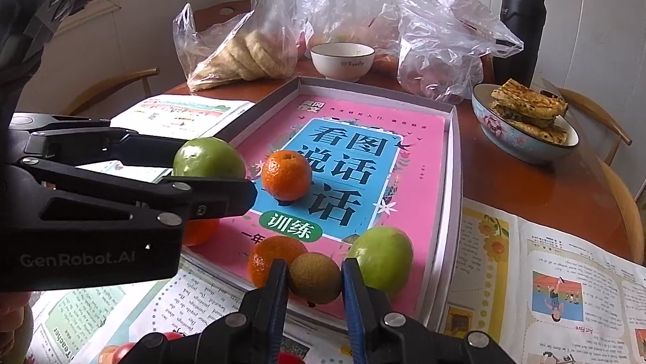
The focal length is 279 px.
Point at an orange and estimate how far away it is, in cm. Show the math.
Pixel: (285, 175)
Opposite edges: (268, 157), (305, 194)
Size in pixels = √((305 − 268)² + (194 − 157)²) = 52 px
True size ≈ 4.3 cm
Depth = focal length × true size ÷ size in pixels = 279 × 4.3 ÷ 52 = 23.1 cm
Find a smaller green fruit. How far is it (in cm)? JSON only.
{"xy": [381, 254], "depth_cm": 14.5}
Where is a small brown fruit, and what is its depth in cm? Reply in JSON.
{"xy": [314, 277], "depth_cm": 11.0}
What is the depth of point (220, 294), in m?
0.177
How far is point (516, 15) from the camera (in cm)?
35.0
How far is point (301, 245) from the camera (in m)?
0.166
